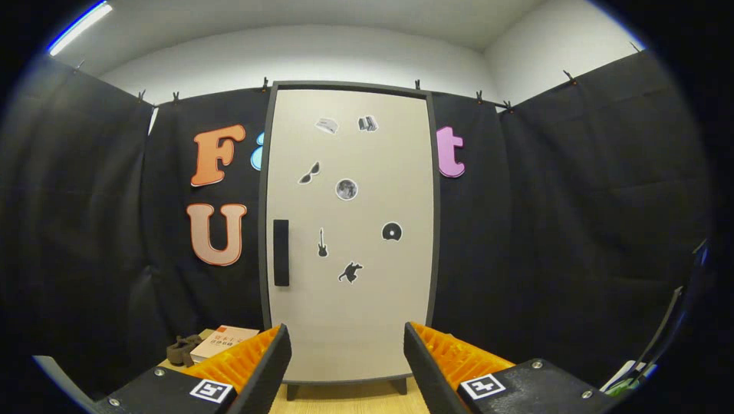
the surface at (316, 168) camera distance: 0.47 metres.
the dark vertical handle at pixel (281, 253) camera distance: 0.43 metres.
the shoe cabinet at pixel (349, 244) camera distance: 0.47 metres.
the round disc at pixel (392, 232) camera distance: 0.49 metres.
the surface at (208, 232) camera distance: 0.89 metres.
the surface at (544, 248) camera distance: 0.92 metres.
